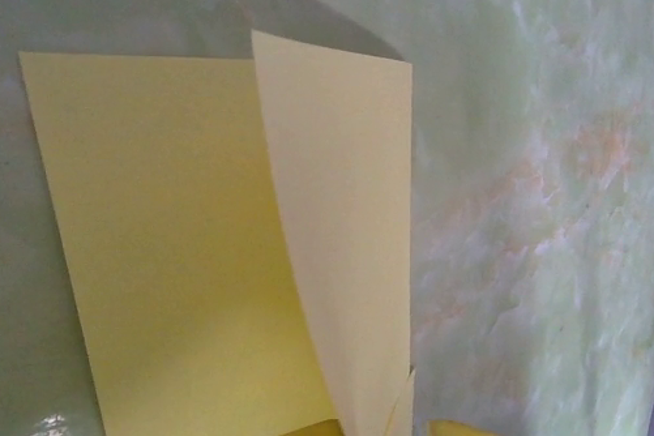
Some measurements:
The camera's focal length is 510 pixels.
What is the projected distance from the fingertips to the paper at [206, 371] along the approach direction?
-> 1.9 centimetres
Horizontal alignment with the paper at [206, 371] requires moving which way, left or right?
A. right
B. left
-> B
